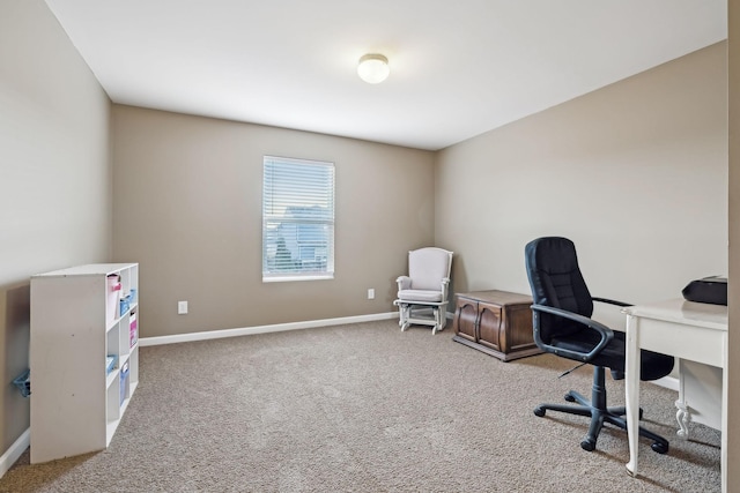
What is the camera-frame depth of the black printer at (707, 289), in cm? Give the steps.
Opposite edges: (681, 290), (727, 294)
Actual size across the view ≈ 23.2 cm
Size in pixels = √((727 - 681)² + (294 - 290)²) = 46 px
Focal length ≈ 340 px
Distance = focal length × actual size / size in pixels = 340 × 23.2 / 46 = 171.5 cm
